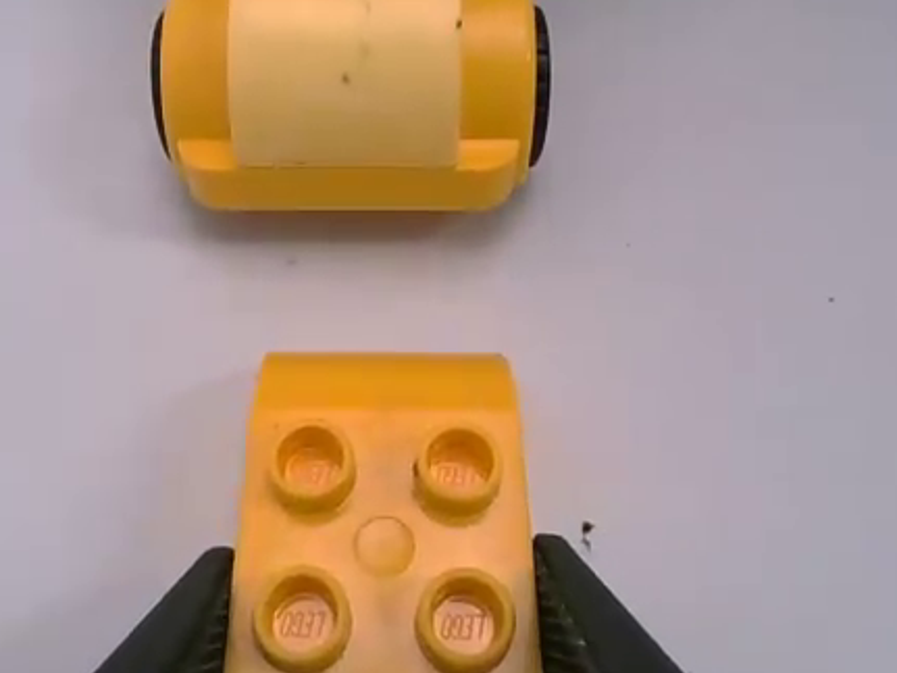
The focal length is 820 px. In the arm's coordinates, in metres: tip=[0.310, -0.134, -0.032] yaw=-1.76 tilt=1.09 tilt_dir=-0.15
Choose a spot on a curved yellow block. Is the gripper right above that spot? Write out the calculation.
Curved yellow block: at (383, 546)
Going straight down, the gripper lands at: (384, 588)
Error right in the picture ≈ 0.001 m
Error up in the picture ≈ 0.000 m
Picture right, in the arm's axes = (cos(yaw), sin(yaw)) = (cos(-1.76), sin(-1.76)) = (-0.188, -0.982)
Picture up, in the arm's axes = (-sin(yaw), cos(yaw)) = (0.982, -0.188)
Move = error right · picture right + error up · picture up = 0.001 · (-0.188, -0.982) + 0.000 · (0.982, -0.188) = (0.000, -0.001) m
Target = tip + move = (0.310, -0.134) + (0.000, -0.001) = (0.310, -0.135) m
Length of the move = √(0.000² + (-0.001)²) = 0.001 m
Lined up (within 0.02 m)? 0.001 < 0.02, so yes
